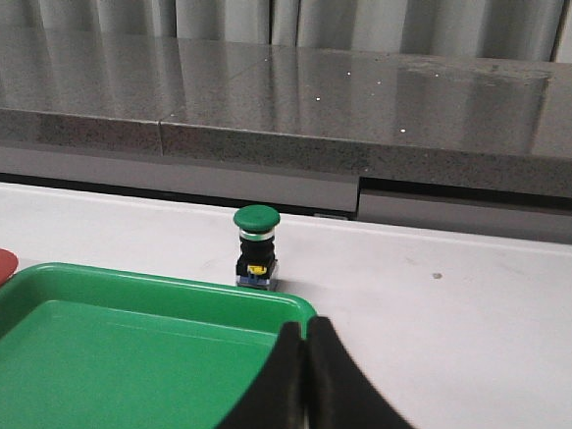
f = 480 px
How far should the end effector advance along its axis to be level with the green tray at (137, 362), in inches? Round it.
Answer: roughly 8 inches
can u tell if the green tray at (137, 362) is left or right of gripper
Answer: left
